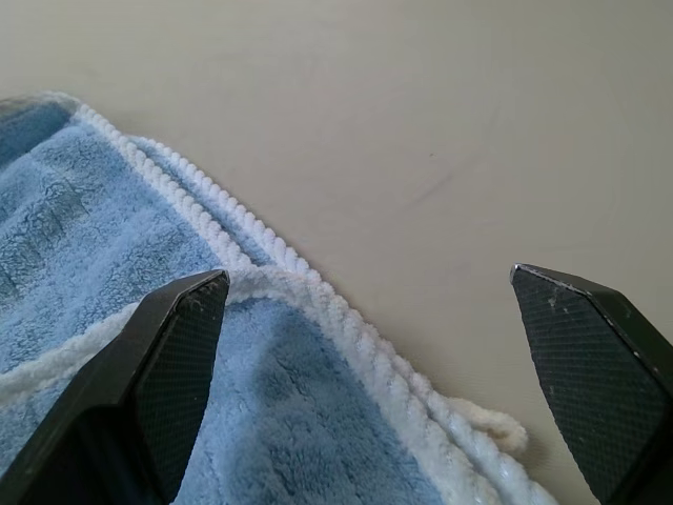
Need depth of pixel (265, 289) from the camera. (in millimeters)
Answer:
about 115 millimeters
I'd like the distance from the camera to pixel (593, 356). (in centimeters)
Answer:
about 7.1 centimeters
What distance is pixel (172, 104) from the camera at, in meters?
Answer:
about 0.201 meters
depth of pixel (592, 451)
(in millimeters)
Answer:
about 71 millimeters
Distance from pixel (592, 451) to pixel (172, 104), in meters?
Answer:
about 0.208 meters
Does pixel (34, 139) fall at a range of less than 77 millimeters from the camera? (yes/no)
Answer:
no
